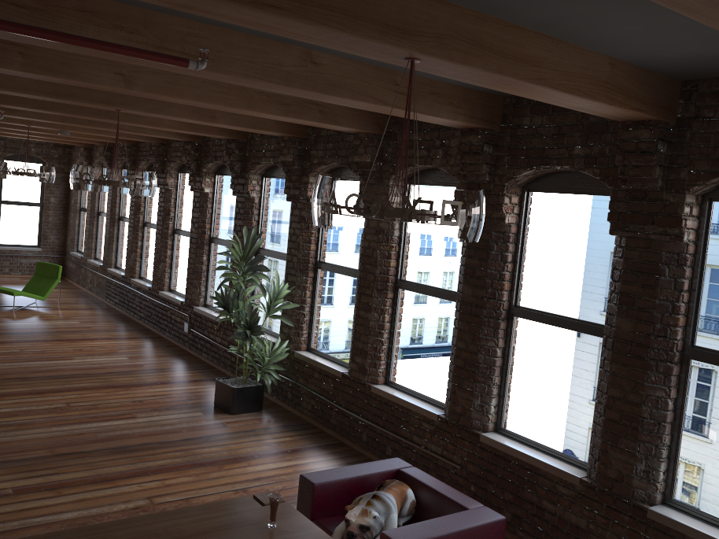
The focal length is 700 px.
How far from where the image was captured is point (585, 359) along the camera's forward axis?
16.7 feet

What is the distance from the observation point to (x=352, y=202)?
2.93 meters

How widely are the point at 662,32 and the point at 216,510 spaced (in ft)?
11.6

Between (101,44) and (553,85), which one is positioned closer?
(101,44)

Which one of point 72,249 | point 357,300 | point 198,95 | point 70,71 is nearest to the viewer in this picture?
point 70,71

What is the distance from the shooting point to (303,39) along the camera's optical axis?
3.01 metres

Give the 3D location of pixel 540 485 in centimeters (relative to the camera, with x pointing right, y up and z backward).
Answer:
(133, -159, -519)

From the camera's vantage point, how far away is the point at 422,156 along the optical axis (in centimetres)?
627

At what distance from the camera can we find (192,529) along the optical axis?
391 centimetres

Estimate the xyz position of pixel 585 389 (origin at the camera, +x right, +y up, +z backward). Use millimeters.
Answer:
(1641, -866, -5099)

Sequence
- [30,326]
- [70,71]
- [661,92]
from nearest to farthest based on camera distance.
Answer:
[661,92] < [70,71] < [30,326]

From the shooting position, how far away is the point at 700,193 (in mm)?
4387

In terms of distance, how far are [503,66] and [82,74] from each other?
10.5 feet

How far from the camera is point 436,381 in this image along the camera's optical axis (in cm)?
636

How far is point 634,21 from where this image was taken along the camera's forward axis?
319 centimetres

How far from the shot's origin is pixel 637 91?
4.07 meters

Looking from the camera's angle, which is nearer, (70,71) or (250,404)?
(70,71)

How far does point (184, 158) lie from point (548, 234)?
6484 millimetres

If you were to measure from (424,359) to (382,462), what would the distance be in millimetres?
1586

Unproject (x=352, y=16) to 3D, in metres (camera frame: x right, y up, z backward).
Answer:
(-0.03, 1.05, -2.85)

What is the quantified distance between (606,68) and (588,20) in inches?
27.8

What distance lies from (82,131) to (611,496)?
29.9 feet

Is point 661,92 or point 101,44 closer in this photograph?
point 101,44
